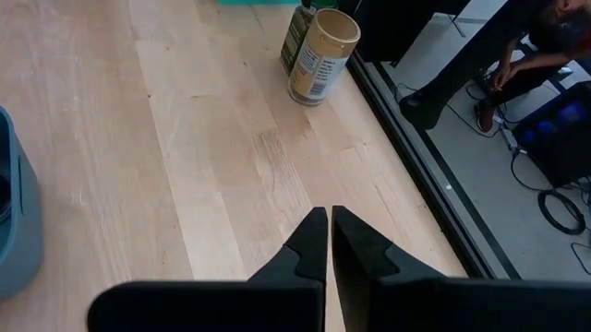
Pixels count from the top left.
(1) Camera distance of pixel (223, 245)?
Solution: It's 29.2cm away.
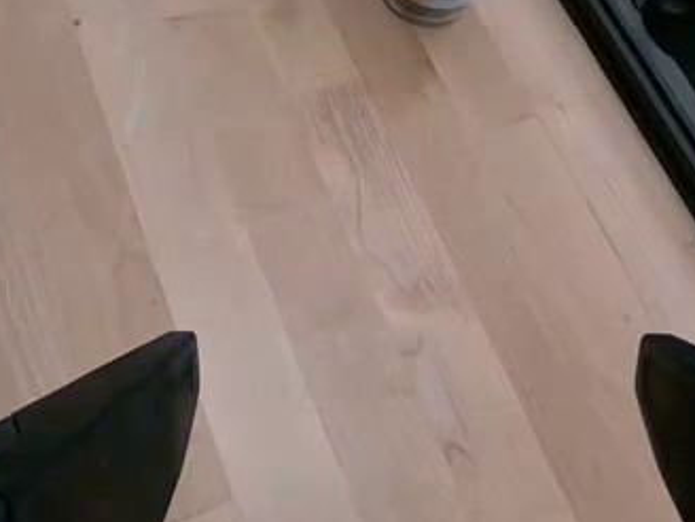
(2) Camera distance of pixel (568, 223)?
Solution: It's 38.1cm away.
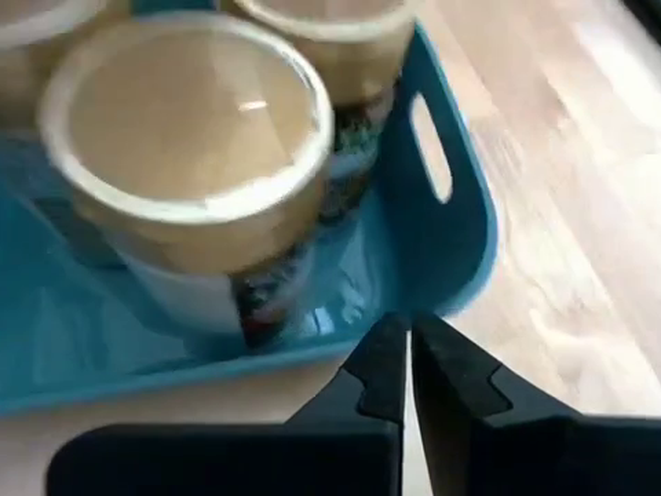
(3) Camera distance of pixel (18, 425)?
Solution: It's 17.0cm away.
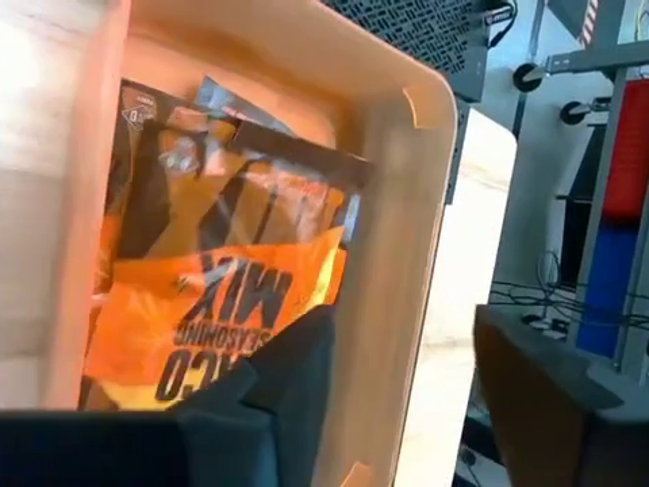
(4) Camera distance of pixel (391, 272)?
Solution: It's 19.5cm away.
